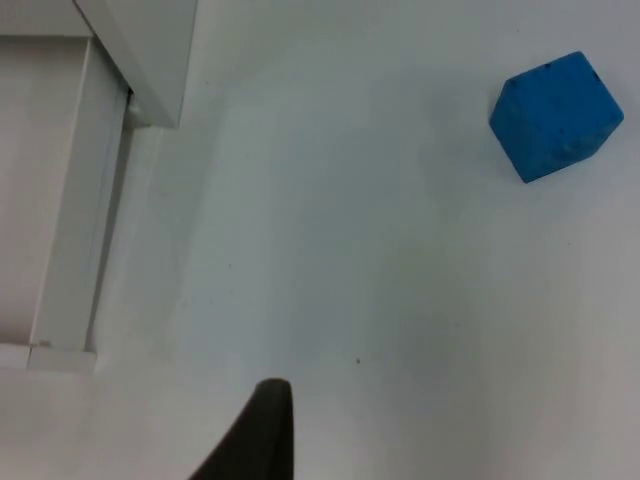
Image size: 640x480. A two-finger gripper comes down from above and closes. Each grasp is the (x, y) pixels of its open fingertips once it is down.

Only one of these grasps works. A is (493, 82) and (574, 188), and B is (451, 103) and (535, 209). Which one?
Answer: A

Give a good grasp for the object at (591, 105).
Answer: [[492, 87], [610, 164]]

